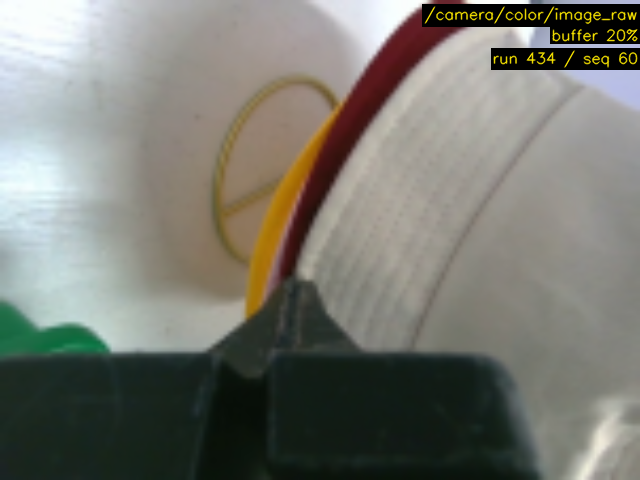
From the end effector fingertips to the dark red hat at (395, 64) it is 8.8 cm.
